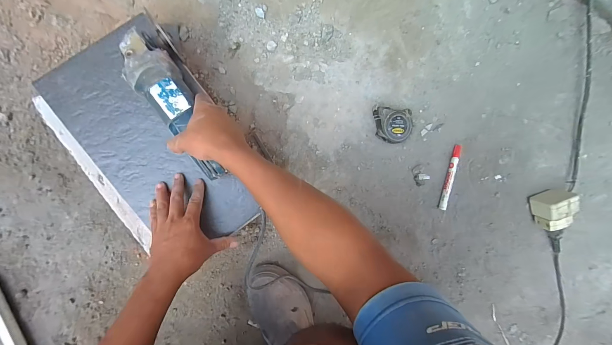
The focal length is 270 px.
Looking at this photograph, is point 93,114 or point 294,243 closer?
point 294,243

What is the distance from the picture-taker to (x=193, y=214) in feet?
1.40

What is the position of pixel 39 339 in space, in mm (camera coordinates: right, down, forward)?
(-530, 331, 532)

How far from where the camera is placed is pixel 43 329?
53.2 cm

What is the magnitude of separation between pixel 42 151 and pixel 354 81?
652mm

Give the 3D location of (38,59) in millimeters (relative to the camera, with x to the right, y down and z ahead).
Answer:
(-534, -225, 533)

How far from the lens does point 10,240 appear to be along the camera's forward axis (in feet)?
1.74

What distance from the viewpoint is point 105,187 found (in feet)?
1.52

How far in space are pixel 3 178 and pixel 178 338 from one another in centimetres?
47.3

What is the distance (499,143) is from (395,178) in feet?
0.84

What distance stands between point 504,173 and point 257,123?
56.3cm

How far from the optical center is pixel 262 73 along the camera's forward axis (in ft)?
1.79

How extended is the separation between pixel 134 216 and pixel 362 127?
465 mm

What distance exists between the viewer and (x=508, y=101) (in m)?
0.61

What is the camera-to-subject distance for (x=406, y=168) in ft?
1.96

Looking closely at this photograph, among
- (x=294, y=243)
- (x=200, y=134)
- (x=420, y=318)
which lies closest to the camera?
(x=420, y=318)

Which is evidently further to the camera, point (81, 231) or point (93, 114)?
point (81, 231)

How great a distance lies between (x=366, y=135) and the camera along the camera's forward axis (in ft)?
1.88

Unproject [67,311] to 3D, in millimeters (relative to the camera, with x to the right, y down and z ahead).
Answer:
(-480, 279, 539)

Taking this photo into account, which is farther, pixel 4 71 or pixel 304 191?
pixel 4 71

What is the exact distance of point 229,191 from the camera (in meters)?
0.48

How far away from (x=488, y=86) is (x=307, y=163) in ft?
1.47

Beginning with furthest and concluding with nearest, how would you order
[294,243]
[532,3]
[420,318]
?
[532,3] → [294,243] → [420,318]
